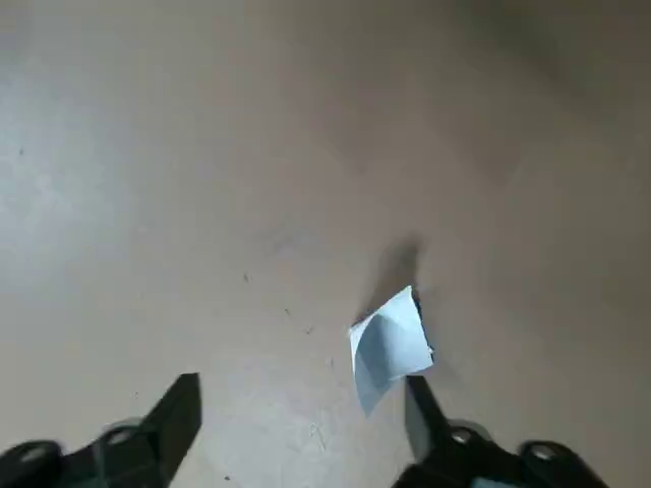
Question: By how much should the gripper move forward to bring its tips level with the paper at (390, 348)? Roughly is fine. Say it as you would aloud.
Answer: ten centimetres

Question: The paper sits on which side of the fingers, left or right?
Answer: right

